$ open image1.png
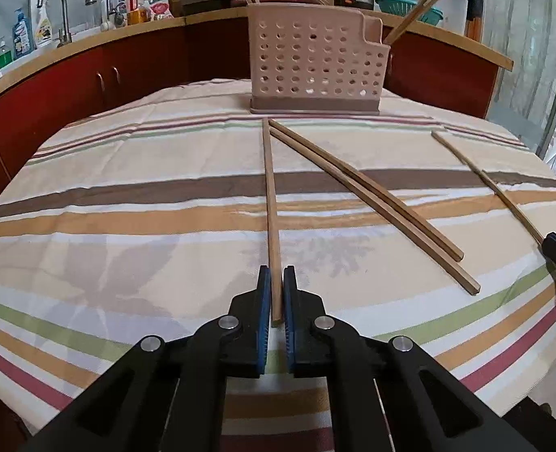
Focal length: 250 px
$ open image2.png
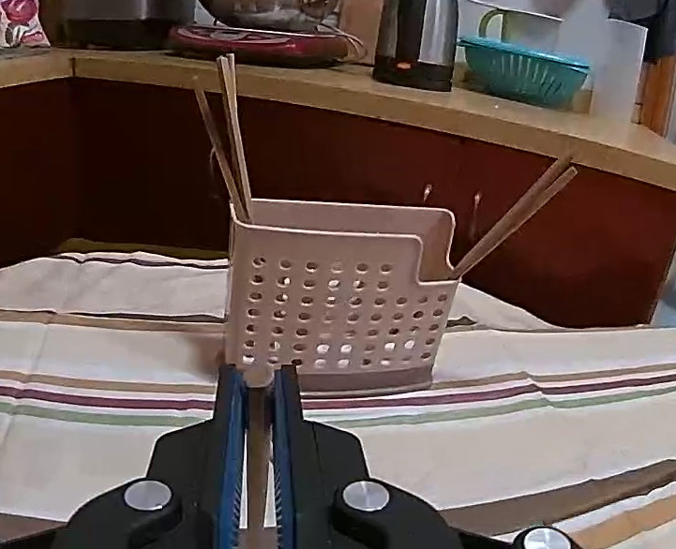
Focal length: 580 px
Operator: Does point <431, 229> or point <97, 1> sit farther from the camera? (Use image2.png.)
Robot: point <97, 1>
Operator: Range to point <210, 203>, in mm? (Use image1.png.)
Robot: about 180 millimetres
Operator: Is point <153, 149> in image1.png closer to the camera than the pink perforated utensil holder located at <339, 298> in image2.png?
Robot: yes
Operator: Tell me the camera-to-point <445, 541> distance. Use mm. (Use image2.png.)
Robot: about 68 millimetres
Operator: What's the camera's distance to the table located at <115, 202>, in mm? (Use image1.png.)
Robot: about 180 millimetres
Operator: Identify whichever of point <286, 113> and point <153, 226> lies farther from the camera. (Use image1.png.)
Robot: point <286, 113>
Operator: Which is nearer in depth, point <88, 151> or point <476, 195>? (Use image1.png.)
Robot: point <476, 195>
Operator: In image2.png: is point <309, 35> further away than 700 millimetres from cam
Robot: yes
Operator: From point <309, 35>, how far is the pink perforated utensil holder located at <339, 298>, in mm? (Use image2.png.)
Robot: about 787 millimetres
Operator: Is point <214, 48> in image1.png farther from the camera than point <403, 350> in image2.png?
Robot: yes
